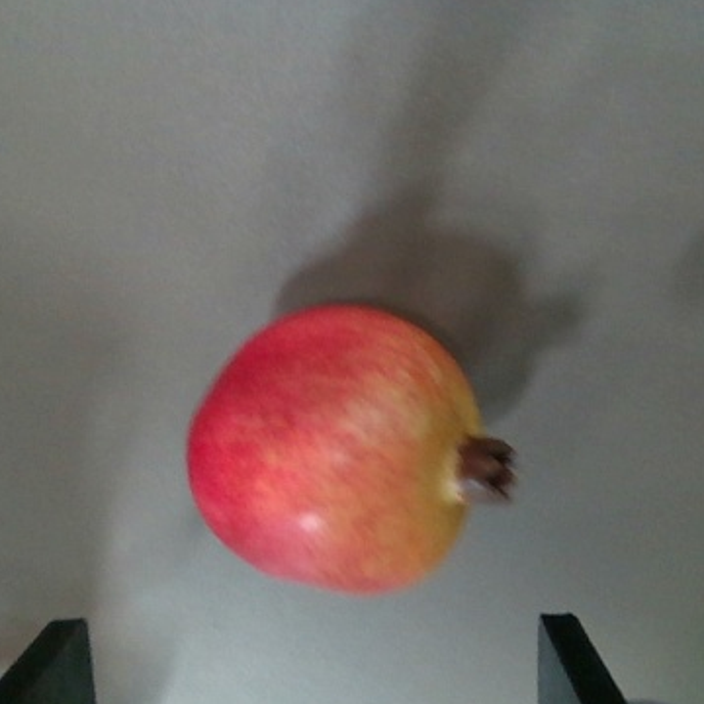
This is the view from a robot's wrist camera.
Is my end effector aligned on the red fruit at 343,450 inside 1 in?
Nope

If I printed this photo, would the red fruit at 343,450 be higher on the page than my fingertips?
Yep

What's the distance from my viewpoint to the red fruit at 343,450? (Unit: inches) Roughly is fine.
7

